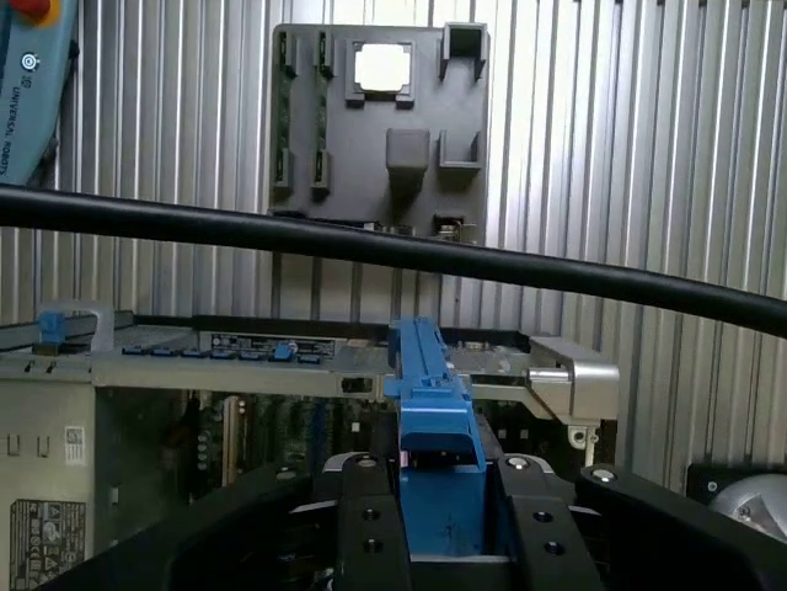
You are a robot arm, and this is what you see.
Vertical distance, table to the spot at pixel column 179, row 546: 39.8 centimetres
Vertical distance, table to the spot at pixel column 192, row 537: 39.5 centimetres
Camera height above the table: 47.5 centimetres
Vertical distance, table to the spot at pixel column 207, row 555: 39.3 centimetres
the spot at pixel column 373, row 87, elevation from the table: 2.2 centimetres
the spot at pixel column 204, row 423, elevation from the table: 1.5 centimetres
